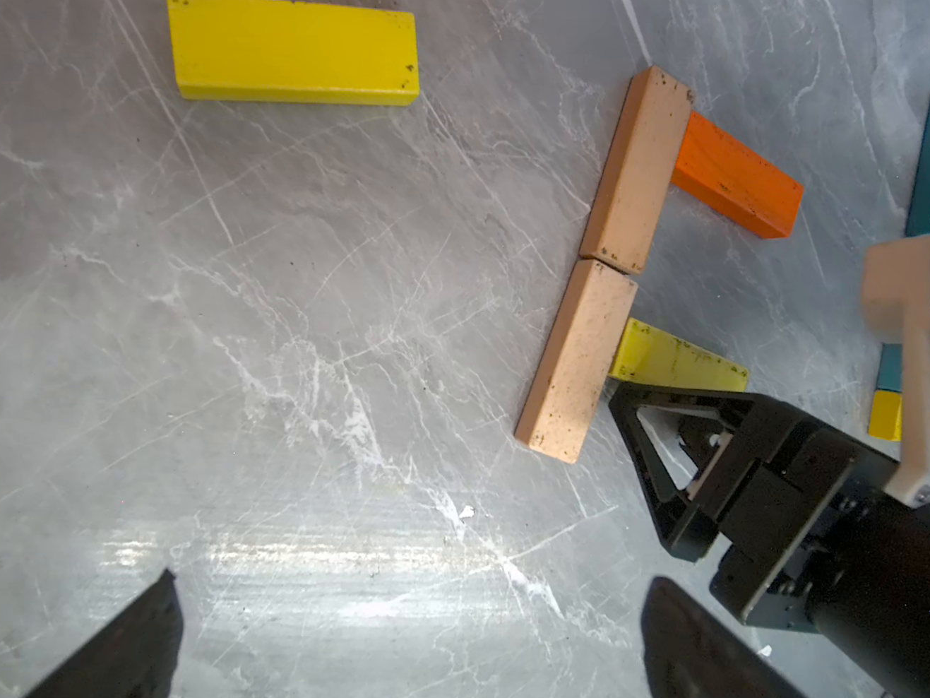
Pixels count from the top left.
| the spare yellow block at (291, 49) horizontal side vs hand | Left |
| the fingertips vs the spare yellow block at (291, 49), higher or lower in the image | Lower |
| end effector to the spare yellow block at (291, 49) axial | 0.139m |
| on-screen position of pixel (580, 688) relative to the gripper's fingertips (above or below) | Below |
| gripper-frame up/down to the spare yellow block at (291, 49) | Up by 0.098m |
